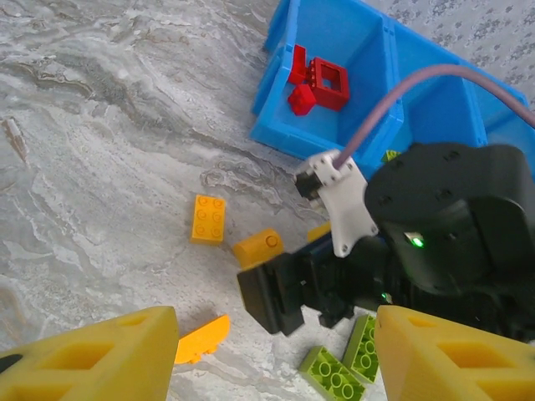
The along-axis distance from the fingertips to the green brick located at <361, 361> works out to 16.7 centimeters.
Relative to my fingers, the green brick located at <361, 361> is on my right.
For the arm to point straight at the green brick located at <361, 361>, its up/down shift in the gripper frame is 22.6 centimeters down.
